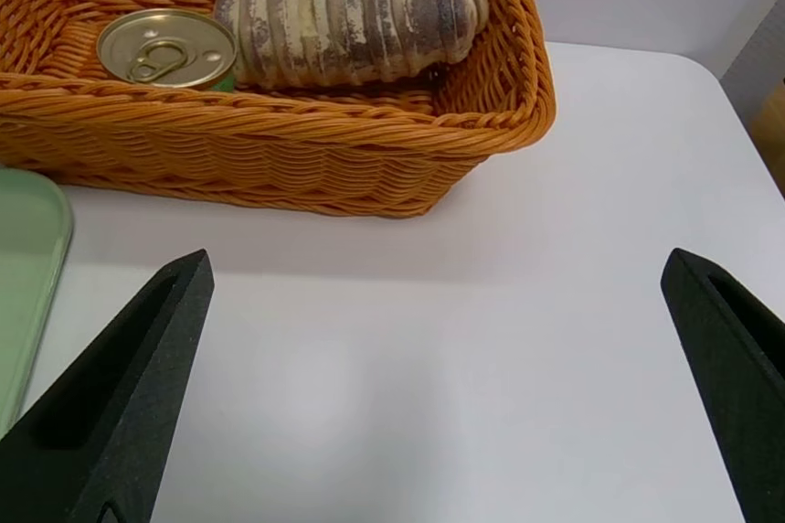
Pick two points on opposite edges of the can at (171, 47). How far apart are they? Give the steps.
Physical size ≈ 6.8 cm
Edge pixels: (97, 42), (236, 53)
Size in the image = √((236 - 97)² + (53 - 42)²) = 139 px
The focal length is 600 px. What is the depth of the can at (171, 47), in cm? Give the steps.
Distance = focal length · physical size / size in the image = 600 · 6.8 / 139 = 29.4 cm
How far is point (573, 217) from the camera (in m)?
0.352
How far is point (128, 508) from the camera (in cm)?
8.5
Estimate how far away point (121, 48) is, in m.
0.295
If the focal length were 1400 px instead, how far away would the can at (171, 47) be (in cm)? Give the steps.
Distance = focal length · physical size / size in the image = 1400 · 6.8 / 139 = 68.5 cm
